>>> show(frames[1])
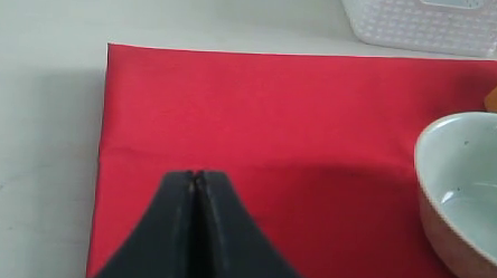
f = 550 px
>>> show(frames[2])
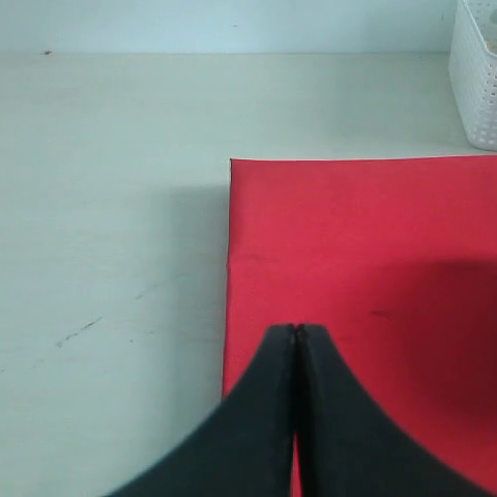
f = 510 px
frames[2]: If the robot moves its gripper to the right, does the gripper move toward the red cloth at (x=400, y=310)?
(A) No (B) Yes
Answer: (B) Yes
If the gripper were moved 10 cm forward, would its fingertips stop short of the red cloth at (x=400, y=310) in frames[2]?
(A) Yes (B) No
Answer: (A) Yes
